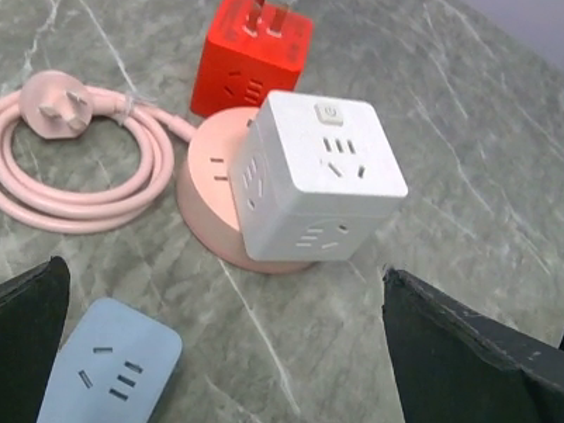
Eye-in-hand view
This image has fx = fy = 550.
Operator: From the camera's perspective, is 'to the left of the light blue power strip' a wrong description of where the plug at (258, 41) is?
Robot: yes
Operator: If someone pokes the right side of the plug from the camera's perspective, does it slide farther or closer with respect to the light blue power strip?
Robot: closer
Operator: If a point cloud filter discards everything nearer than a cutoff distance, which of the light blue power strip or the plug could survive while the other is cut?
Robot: the plug
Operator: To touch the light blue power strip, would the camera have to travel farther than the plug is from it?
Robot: no
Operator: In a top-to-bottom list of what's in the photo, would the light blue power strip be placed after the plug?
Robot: yes
